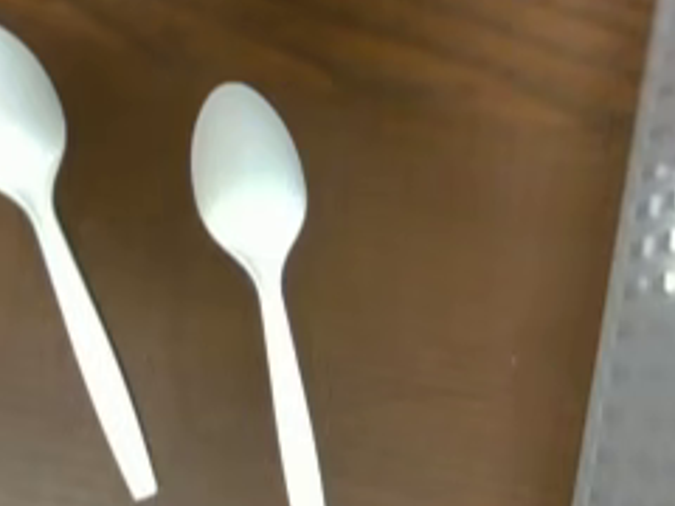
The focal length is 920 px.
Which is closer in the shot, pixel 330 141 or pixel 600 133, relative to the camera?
pixel 330 141

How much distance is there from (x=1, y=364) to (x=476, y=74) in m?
0.191

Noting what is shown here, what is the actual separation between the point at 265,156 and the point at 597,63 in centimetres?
12.4

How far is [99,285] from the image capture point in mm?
297

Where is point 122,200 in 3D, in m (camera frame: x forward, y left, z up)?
(0.302, 0.073, 0.018)

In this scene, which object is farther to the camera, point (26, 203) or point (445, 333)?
point (445, 333)

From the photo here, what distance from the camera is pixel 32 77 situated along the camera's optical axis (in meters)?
0.296

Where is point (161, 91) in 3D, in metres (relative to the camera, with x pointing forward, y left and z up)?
(0.310, 0.060, 0.055)

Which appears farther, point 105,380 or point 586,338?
point 586,338

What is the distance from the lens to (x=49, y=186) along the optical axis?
29.4 centimetres

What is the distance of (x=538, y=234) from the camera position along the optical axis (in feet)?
1.102

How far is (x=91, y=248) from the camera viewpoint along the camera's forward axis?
11.72 inches

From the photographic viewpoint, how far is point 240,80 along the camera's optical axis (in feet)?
1.040

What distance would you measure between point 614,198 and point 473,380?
0.268ft

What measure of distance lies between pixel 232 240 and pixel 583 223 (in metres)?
0.124

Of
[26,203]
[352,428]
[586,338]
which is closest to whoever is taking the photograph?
[26,203]

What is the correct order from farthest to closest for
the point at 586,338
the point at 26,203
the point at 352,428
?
the point at 586,338 > the point at 352,428 > the point at 26,203

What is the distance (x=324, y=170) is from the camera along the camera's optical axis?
320 mm

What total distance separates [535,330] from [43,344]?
6.62 inches

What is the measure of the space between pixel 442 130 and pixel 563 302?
0.072 m

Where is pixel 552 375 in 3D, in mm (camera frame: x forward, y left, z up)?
(331, -71, -43)

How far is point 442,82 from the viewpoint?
1.096 feet

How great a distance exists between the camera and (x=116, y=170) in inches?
11.93
